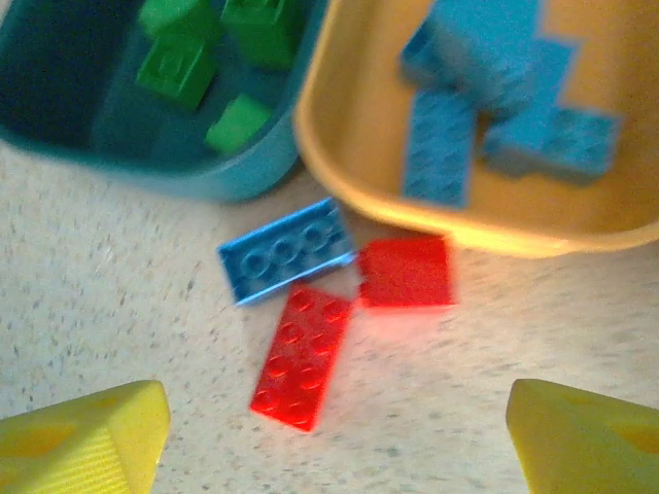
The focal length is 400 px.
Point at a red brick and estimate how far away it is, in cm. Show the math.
Location: (302, 357)
Edges: (279, 421), (325, 293)
Size in pixels = sqrt((325 - 279)**2 + (421 - 293)**2) = 136 px
Real size ~ 6.2 cm
Depth = focal length * real size / size in pixels = 400 * 6.2 / 136 = 18.2 cm
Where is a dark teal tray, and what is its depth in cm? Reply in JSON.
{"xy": [186, 175], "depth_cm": 16.5}
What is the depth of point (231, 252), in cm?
20.5
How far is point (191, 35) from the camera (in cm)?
24.1
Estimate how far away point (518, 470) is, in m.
0.184
